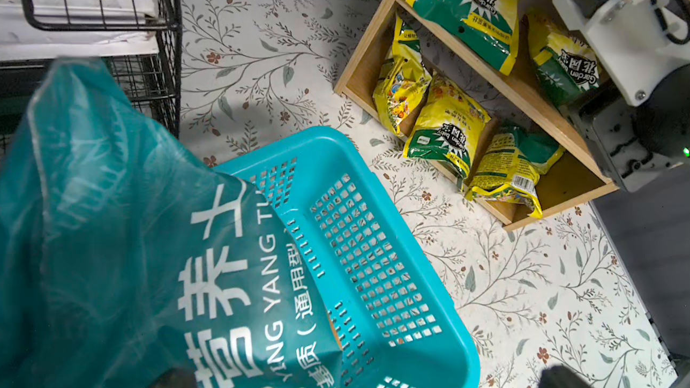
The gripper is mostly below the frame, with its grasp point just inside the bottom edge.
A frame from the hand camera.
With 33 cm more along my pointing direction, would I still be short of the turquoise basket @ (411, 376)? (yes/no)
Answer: No
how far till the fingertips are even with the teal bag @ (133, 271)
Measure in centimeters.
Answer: Approximately 4.1 cm.
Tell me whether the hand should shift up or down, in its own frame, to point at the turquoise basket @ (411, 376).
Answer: The gripper should go down.
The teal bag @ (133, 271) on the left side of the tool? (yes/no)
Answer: Yes
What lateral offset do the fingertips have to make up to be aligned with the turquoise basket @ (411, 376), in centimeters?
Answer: About 4.7 cm right, I think.
